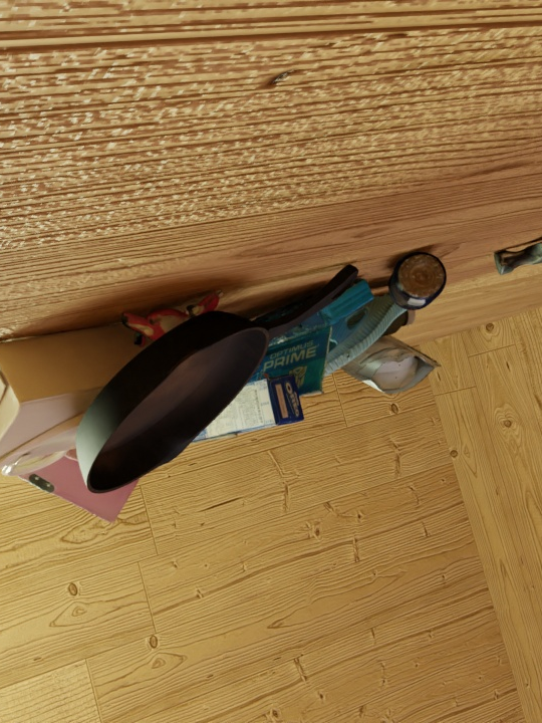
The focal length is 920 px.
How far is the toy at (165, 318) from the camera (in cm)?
89.3
